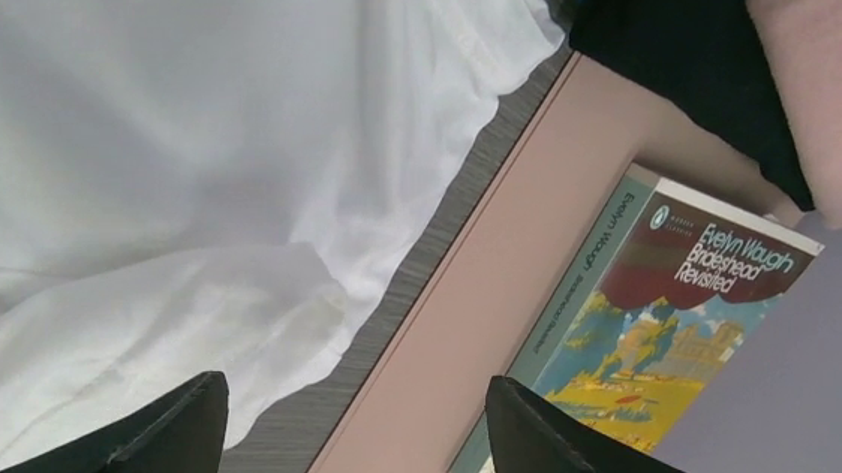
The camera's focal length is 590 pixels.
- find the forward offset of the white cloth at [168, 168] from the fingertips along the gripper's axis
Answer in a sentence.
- The along-axis distance from the fingertips to the white cloth works out to 2.1 in.
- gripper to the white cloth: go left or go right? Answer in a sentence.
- Aligning the TCP with the white cloth requires a shift to the left.
